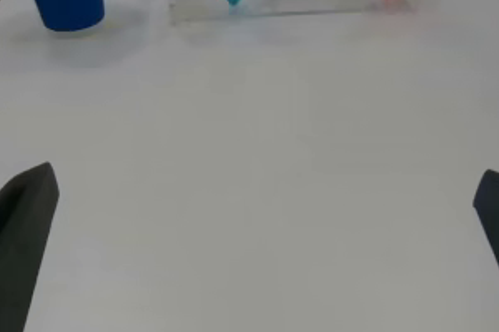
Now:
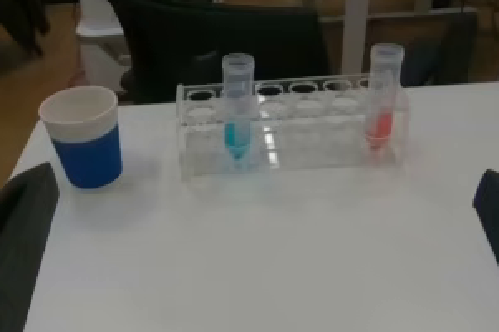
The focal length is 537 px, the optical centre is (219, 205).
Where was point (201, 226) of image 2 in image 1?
[192, 65]
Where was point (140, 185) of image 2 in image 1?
[125, 30]
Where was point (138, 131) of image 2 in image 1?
out of view
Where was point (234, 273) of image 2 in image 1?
[228, 104]
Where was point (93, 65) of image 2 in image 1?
out of view
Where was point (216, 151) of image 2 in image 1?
out of view
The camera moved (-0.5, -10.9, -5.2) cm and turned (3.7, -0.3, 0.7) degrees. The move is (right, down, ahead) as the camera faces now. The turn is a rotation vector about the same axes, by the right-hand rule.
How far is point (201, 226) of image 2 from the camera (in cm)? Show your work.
In image 1: (192, 65)
Lens distortion: small
Corrected for the turn = (192, 65) rotated by (-3.7, 0.3, -0.7) degrees = (194, 102)
Parallax in y = 102 − 226 = -124 px
Pixels from centre = 102 − 205 = -103 px
Depth = (focal length × move down − pixels from centre × move ahead) ÷ parallax = (537 × (-10.9) − (-103) × (-5.2)) ÷ (-124) = (-5853.3 − 535.6) ÷ (-124) = -6388.9 ÷ (-124) = 51.5 cm
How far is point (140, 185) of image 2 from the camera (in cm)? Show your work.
In image 1: (125, 30)
Lens distortion: small
Corrected for the turn = (125, 30) rotated by (-3.7, 0.3, -0.7) degrees = (128, 69)
Parallax in y = 69 − 185 = -116 px
Pixels from centre = 69 − 205 = -136 px
Depth = (focal length × move down − pixels from centre × move ahead) ÷ parallax = (537 × (-10.9) − (-136) × (-5.2)) ÷ (-116) = (-5853.3 − 707.2) ÷ (-116) = -6560.5 ÷ (-116) = 56.6 cm
